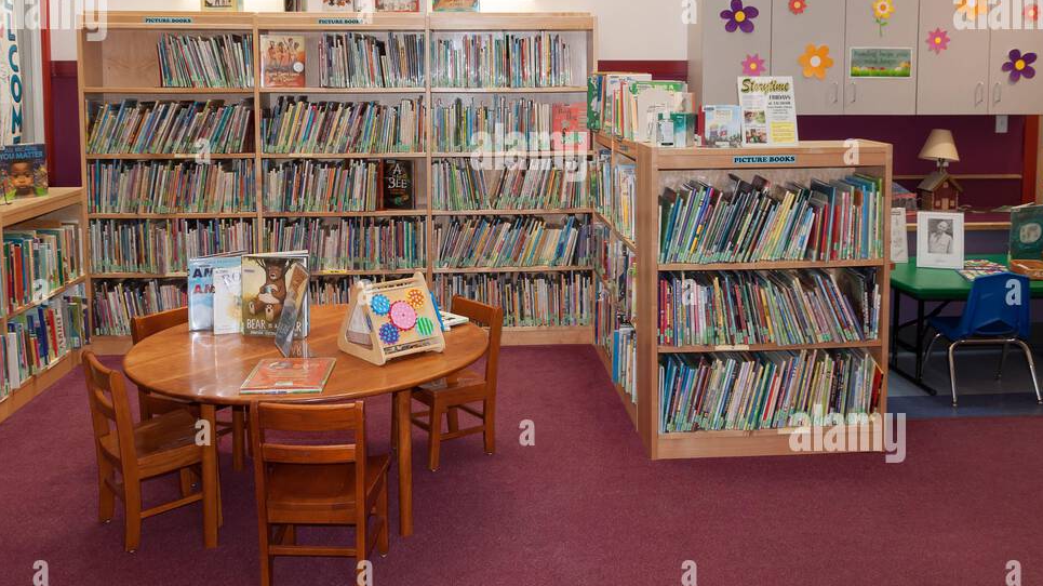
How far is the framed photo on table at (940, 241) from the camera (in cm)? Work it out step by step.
Endpoints: (940, 211), (940, 269)
Real span ~ 33.9 cm
Span in the image = 269 - 211 = 58 px
Focal length ~ 930 px
Depth = focal length * real span / span in the image = 930 * 33.9 / 58 = 543.6 cm
